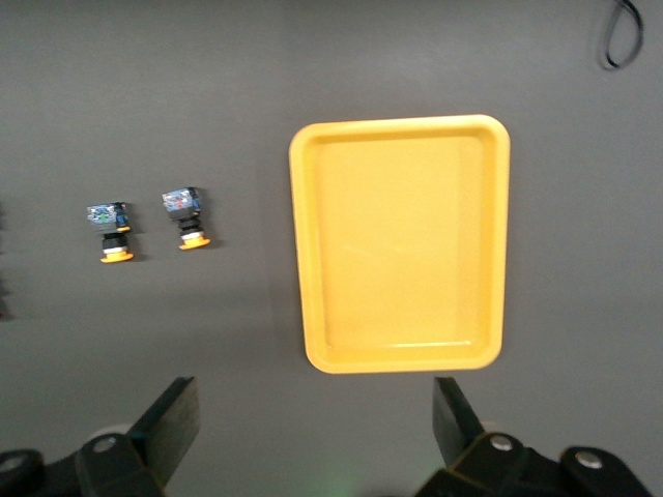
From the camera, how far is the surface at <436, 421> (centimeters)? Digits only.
14.4
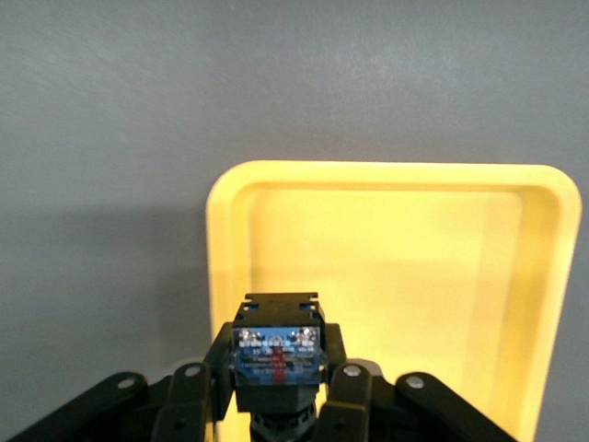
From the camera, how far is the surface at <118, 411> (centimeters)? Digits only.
10.0
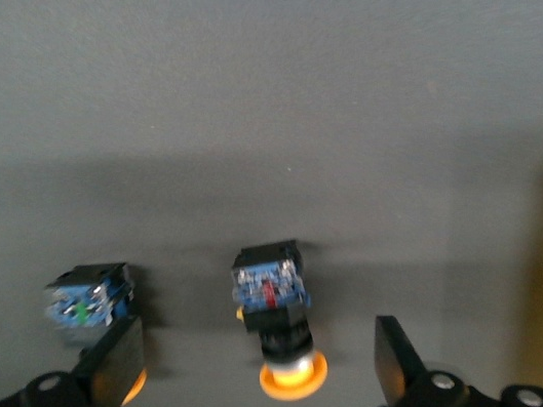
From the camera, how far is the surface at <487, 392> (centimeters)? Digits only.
24.7
